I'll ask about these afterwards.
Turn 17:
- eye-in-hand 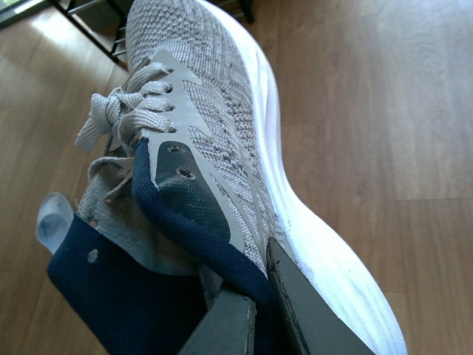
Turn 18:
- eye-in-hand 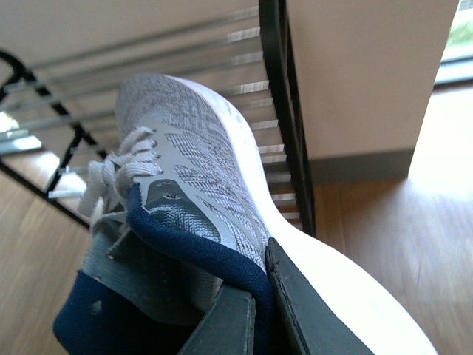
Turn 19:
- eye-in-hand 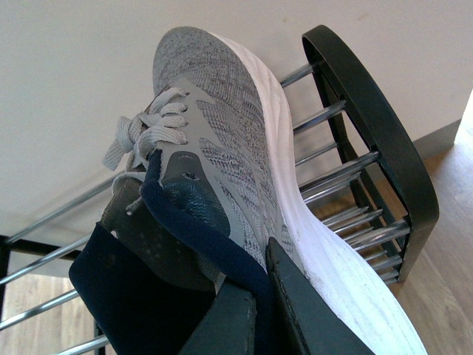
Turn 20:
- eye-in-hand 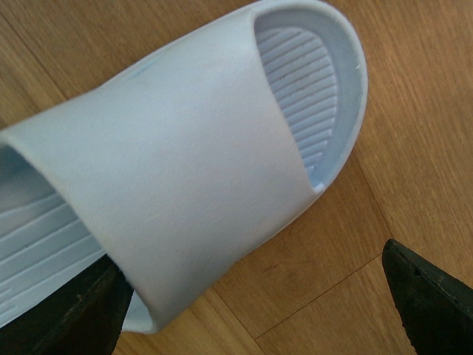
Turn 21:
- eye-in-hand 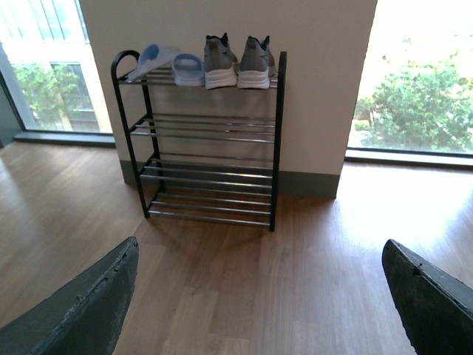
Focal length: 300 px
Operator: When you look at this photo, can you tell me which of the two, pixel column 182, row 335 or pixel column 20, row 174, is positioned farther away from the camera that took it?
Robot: pixel column 20, row 174
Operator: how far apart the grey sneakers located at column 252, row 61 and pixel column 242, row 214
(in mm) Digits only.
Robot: 577
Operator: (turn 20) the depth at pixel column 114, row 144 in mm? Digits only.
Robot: 80
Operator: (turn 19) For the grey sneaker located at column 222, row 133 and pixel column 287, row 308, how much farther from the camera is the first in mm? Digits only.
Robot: 51
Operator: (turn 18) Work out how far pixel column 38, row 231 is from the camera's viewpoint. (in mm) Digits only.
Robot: 887
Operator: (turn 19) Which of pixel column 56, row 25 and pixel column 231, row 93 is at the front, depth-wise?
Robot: pixel column 231, row 93
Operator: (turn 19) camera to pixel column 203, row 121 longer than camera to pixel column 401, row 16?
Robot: no
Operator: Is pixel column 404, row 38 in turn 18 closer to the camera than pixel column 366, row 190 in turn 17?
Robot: yes
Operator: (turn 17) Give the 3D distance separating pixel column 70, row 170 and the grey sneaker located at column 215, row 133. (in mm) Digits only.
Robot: 916
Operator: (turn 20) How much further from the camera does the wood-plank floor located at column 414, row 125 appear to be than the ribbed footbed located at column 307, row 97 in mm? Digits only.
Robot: 31
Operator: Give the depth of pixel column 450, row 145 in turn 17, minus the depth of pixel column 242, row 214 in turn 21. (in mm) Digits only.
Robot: -644
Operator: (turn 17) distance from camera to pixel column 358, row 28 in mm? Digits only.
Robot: 643
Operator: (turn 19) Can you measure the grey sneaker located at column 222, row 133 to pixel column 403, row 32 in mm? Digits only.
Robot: 334
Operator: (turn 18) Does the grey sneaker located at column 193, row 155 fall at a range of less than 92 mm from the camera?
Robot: no
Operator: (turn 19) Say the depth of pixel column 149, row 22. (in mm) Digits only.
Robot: 243
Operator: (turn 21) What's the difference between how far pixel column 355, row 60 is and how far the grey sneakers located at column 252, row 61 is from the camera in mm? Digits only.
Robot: 170
